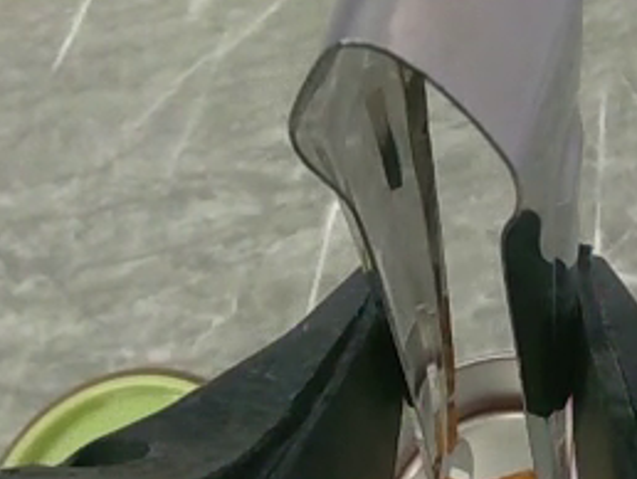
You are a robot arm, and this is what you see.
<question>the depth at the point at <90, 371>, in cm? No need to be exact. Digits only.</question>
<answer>43</answer>
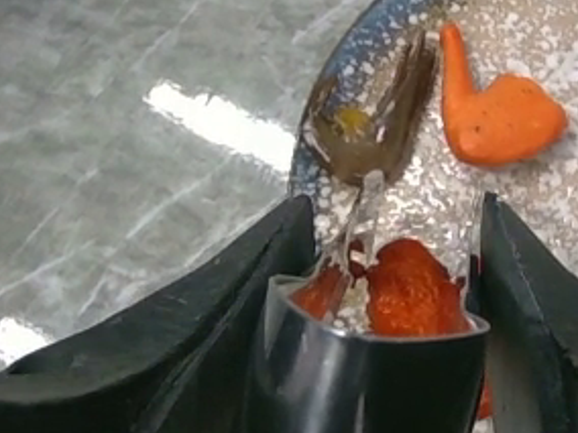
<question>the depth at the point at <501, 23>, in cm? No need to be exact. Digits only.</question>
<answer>34</answer>
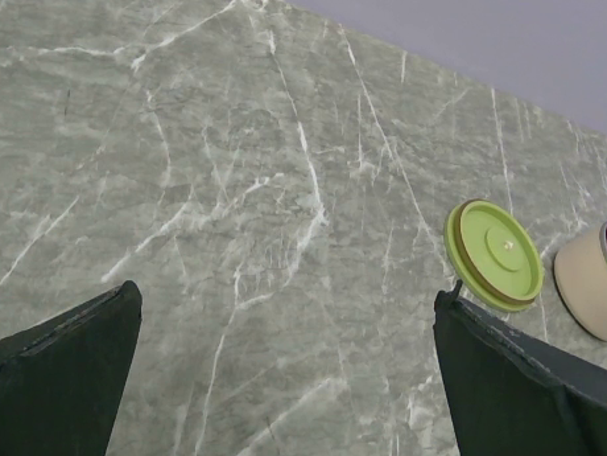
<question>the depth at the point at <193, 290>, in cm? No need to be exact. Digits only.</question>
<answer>32</answer>
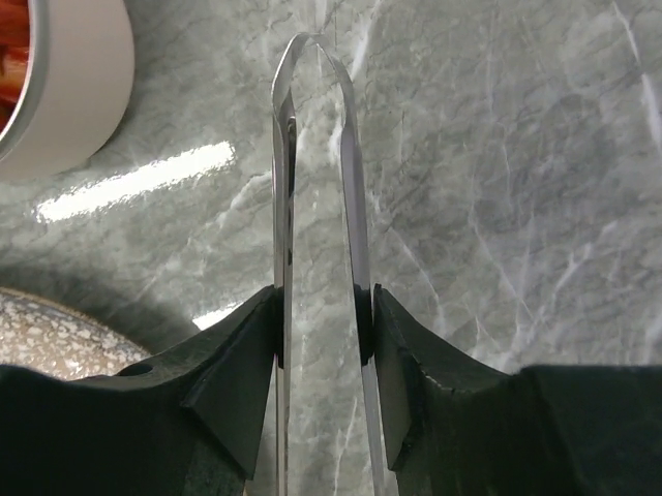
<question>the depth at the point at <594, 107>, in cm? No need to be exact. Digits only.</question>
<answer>18</answer>
